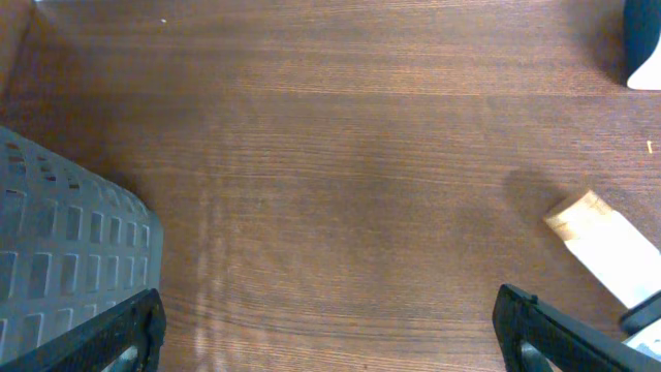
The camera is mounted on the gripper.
**Question:** Relative to my fingertips, how far to the side is the grey basket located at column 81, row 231?
**Answer:** Left by 7.2 in.

